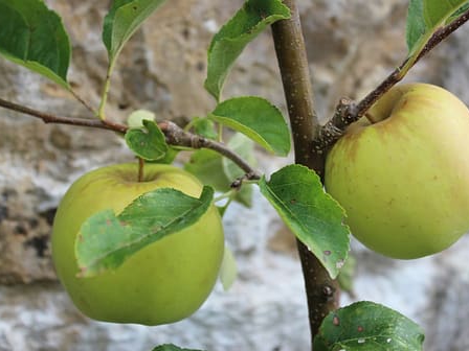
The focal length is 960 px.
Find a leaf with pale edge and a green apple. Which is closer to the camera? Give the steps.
Leaf with pale edge: at (135, 227), depth: about 37.6 cm
Green apple: at (411, 171), depth: about 42.6 cm
Comparison: 37.6 < 42.6
Answer: leaf with pale edge
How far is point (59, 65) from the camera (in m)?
0.481
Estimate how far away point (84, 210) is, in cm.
43.3
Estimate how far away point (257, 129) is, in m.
0.451
